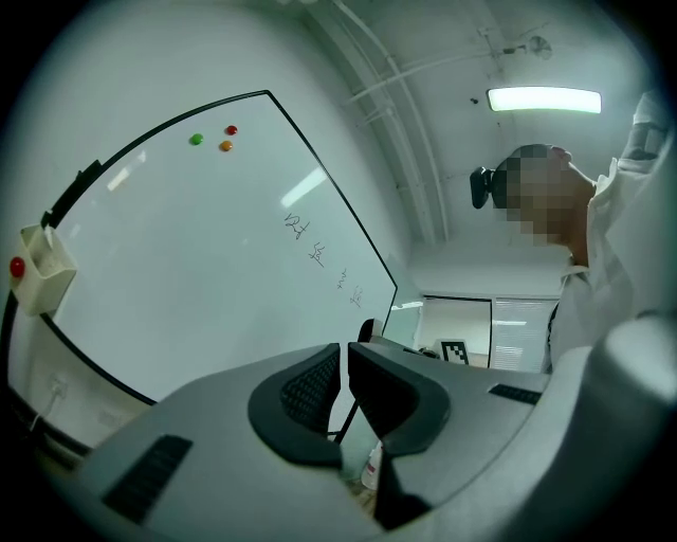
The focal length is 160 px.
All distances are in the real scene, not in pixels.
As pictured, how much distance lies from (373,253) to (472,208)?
226.0 centimetres

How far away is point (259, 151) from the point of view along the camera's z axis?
1.259 feet

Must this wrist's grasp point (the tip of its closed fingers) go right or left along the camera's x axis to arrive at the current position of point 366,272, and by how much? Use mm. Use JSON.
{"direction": "right", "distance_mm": 124}

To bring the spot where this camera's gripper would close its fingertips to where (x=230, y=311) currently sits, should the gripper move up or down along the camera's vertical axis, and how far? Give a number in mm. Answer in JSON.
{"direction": "down", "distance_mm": 48}

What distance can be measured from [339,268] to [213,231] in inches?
17.08

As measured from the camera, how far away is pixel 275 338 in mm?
414

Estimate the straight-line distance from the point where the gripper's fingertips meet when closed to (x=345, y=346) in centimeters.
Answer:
58.4

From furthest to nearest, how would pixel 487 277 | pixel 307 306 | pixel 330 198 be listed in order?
1. pixel 487 277
2. pixel 330 198
3. pixel 307 306

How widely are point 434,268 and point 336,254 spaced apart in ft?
7.32

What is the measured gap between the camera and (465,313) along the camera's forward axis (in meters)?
1.65

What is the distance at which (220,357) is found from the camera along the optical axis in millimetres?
302

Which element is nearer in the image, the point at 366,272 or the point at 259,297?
the point at 259,297

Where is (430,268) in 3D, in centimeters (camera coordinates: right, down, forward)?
(142.7, -1.7, 231.6)

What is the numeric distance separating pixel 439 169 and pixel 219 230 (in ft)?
8.15

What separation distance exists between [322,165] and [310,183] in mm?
114

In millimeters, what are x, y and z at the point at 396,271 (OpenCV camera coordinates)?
(614, 22, 1667)

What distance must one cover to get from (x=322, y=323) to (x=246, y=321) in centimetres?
26.0

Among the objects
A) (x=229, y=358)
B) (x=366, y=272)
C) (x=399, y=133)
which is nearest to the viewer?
(x=229, y=358)

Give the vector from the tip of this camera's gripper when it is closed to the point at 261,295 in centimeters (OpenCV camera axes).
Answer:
(-21.2, 1.7, 28.6)

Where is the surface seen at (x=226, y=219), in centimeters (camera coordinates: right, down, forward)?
(-27.3, -12.1, 33.3)

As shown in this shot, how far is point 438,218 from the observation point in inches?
89.37

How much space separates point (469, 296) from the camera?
1688mm

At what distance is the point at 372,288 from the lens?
80.3 cm

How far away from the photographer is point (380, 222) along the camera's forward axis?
1.70 metres

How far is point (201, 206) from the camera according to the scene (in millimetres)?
287

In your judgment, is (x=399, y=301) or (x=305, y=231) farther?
(x=399, y=301)

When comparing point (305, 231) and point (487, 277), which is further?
point (487, 277)
